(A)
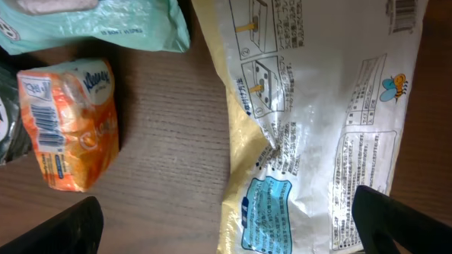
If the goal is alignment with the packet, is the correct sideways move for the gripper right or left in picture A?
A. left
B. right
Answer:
A.
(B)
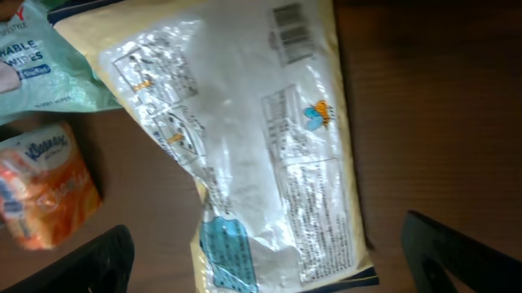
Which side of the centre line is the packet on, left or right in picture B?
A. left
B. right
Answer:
A.
